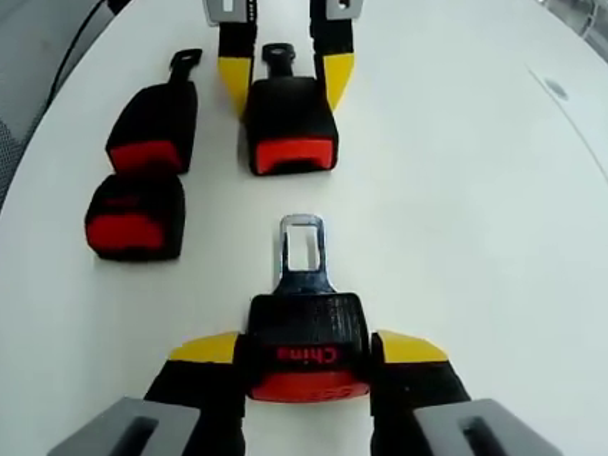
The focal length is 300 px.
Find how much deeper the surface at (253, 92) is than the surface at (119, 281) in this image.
0.039 m
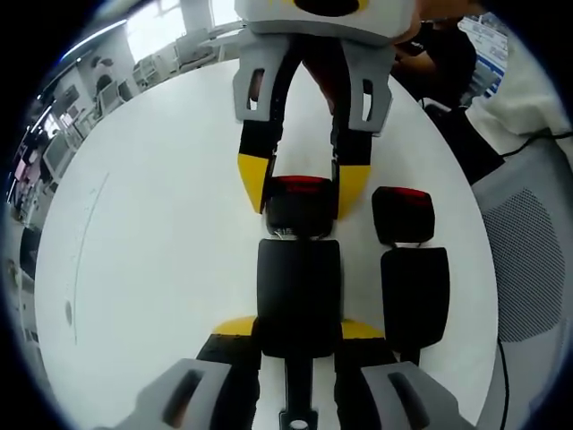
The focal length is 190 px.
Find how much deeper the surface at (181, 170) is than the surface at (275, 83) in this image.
0.087 m
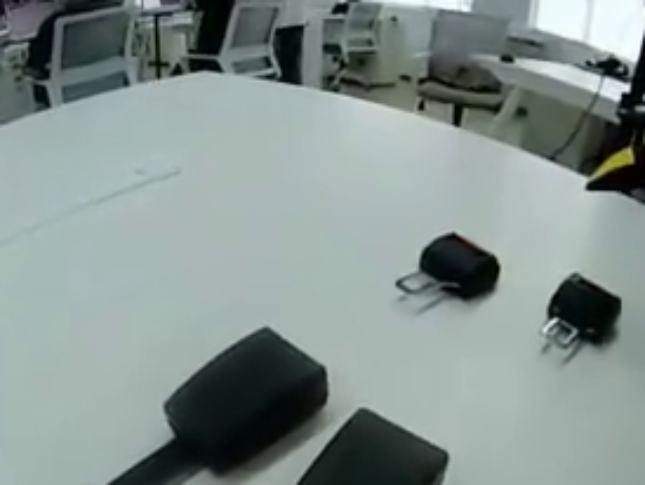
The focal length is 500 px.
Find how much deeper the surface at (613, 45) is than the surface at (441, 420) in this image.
3.419 m
